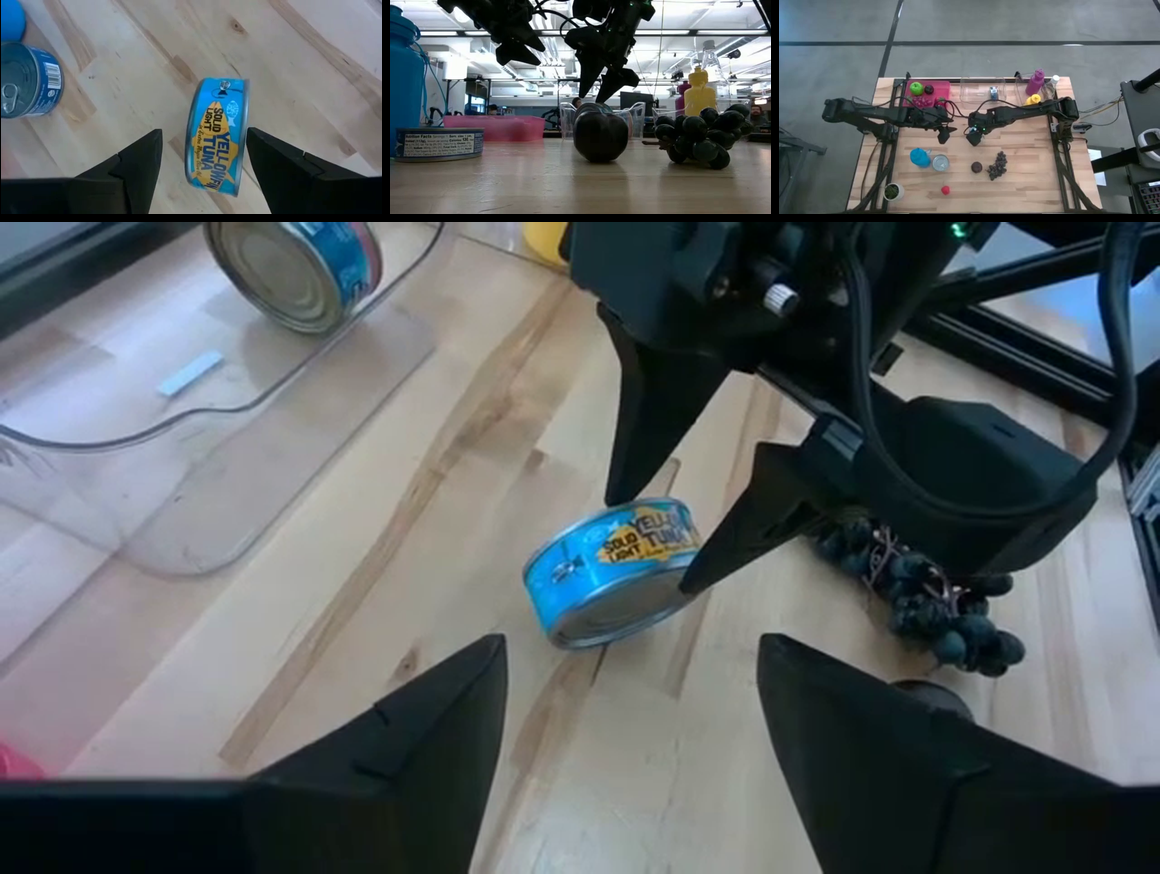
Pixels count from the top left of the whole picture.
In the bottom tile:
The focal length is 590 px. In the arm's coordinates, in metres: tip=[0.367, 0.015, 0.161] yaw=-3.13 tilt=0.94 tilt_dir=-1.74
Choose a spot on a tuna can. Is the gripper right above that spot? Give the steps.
Tuna can: pixel (610, 570)
Going straight down, the gripper lands at: (511, 807)
Gap right in the image ≈ 0.023 m
Gap up in the image ≈ 0.078 m
Image right, in the arm's axes = (cos(yaw), sin(yaw)) = (cos(-3.13), sin(-3.13)) = (-1.000, -0.012)
Image up, in the arm's axes = (-sin(yaw), cos(yaw)) = (0.012, -1.000)
Move = gap right × image right + gap up × image up = 0.023 × (-1.000, -0.012) + 0.078 × (0.012, -1.000) = (-0.022, -0.078) m
New position = tip + move = (0.367, 0.015) + (-0.022, -0.078) = (0.345, -0.063) m
Distance to move = √((-0.022)² + (-0.078)²) = 0.081 m
Lined up (within 0.02 m)? 0.081 ≥ 0.02, so no
